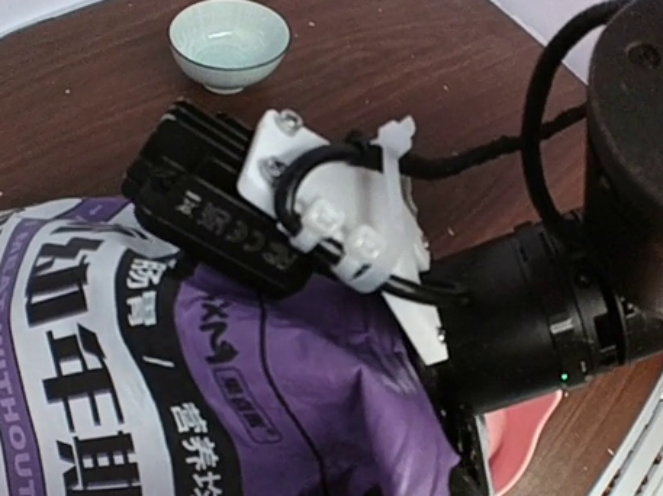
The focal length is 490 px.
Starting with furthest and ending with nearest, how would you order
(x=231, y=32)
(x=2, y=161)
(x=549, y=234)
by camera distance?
(x=231, y=32), (x=2, y=161), (x=549, y=234)

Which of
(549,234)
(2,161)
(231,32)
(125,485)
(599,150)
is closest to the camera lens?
(599,150)

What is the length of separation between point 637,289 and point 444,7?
64.3cm

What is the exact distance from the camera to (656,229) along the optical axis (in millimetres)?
66

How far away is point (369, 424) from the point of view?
80 millimetres

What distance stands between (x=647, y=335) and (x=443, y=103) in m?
0.43

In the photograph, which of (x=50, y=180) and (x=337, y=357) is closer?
(x=337, y=357)

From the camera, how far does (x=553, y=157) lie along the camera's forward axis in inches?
20.13

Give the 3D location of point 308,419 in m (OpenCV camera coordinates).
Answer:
(-0.005, 0.034, 0.094)

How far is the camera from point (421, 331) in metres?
0.13

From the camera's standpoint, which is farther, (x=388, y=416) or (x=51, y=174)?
(x=51, y=174)

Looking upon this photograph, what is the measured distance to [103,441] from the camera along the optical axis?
96 mm

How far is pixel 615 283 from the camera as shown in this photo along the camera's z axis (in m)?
0.10

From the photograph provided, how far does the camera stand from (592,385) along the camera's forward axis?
374mm

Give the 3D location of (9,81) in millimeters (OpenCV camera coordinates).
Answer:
(-328, -165, 403)

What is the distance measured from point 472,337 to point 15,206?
0.37m

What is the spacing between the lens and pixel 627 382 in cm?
38.2

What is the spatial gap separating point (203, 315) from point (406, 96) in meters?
0.44

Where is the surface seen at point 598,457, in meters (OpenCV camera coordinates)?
(0.221, 0.178, 0.341)

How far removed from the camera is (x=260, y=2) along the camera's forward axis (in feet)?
1.75

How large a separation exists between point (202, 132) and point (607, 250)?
3.79 inches

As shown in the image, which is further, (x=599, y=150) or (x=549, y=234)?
(x=549, y=234)
